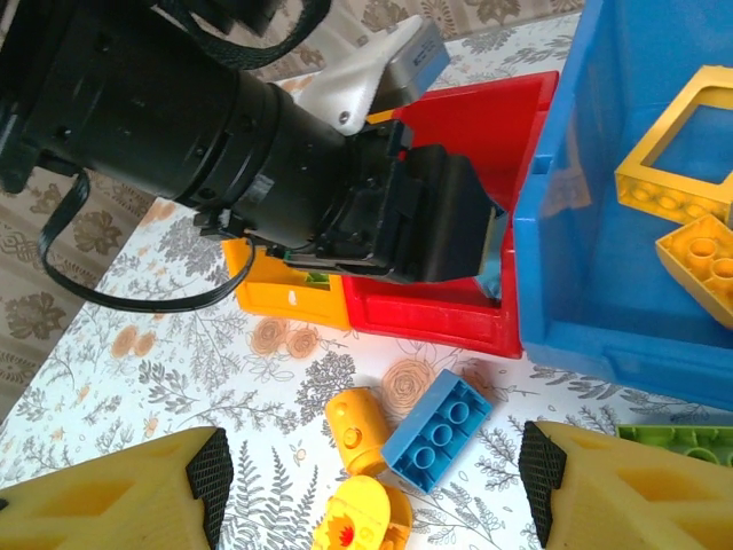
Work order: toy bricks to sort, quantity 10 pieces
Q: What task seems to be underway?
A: Sorting toy bricks into bins
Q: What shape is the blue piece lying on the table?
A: A rectangular block
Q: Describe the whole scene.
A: A black robot arm reaches over a red bin on a table with a floral covering. Yellow and blue bins stand on either side of the red one, and several toy bricks lie in front. Yellow gripper fingers show at the bottom corners of the view.
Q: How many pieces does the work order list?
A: 10 pieces
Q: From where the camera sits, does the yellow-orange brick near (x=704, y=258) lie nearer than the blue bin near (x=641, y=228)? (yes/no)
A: Yes.
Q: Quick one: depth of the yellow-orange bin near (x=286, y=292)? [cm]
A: 35
